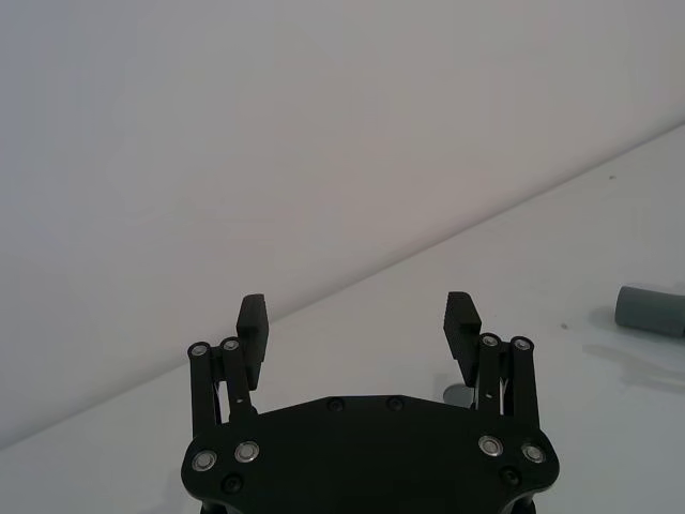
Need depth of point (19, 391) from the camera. The camera is 0.349 metres from point (19, 391).
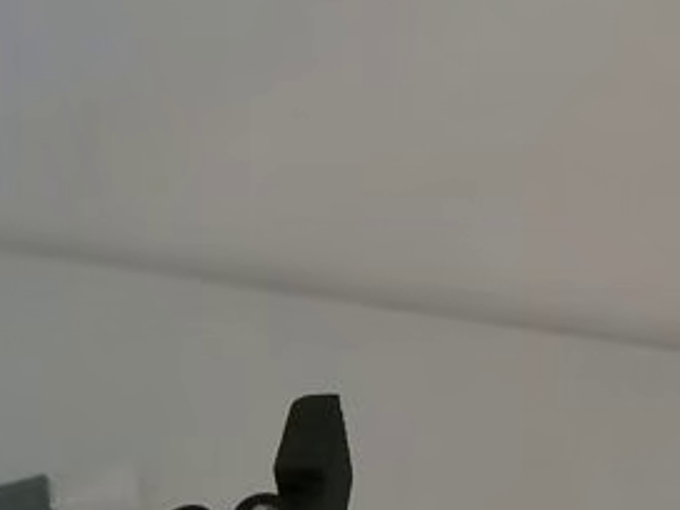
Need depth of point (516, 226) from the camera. The camera is 0.426 metres from point (516, 226).
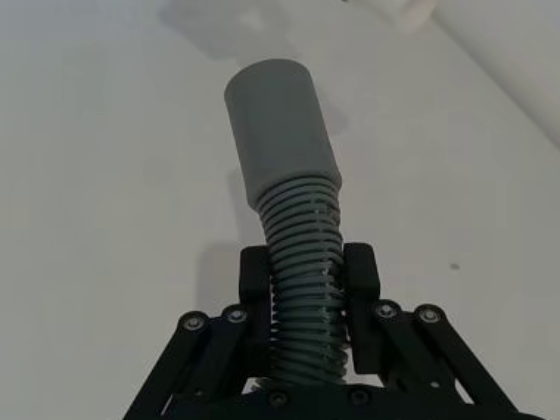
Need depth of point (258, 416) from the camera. The camera is 0.112 metres from point (258, 416).
